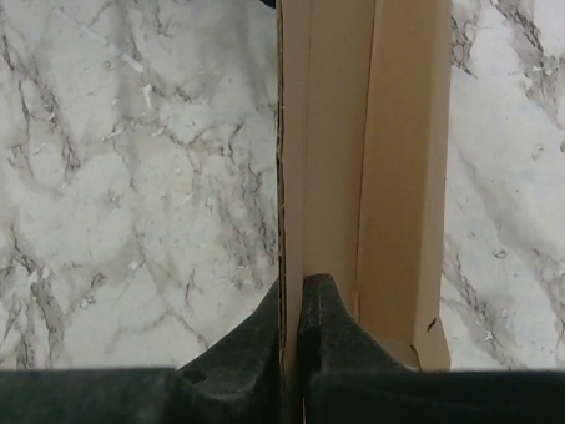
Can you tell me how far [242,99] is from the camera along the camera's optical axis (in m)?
0.373

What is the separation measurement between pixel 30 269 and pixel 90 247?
0.049m

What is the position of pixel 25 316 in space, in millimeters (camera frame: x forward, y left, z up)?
(378, 190, -77)

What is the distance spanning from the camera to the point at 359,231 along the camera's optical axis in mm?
225

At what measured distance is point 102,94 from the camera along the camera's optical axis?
0.390m

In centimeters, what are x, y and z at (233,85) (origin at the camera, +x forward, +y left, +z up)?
(37.5, 3.6, 9.5)

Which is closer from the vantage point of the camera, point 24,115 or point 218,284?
point 218,284

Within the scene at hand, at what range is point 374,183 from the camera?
22.5 centimetres

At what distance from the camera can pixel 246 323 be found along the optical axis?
0.102m

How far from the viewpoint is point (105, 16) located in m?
0.397

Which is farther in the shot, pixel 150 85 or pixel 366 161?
pixel 150 85

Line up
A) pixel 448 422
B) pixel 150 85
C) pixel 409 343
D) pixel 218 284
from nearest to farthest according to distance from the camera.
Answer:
pixel 448 422 → pixel 409 343 → pixel 218 284 → pixel 150 85

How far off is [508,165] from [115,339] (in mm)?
312

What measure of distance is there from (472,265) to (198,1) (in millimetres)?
285

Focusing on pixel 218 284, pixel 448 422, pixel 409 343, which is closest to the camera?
pixel 448 422

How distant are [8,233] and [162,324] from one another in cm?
13.9

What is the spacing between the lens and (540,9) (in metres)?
0.349

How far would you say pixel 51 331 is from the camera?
0.374 m

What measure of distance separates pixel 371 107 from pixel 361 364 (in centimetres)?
16.9

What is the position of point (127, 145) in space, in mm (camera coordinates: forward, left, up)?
(382, 116, 50)

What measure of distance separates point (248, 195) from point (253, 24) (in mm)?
131

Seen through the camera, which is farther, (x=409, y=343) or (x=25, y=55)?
(x=25, y=55)

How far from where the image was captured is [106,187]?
38.1 centimetres
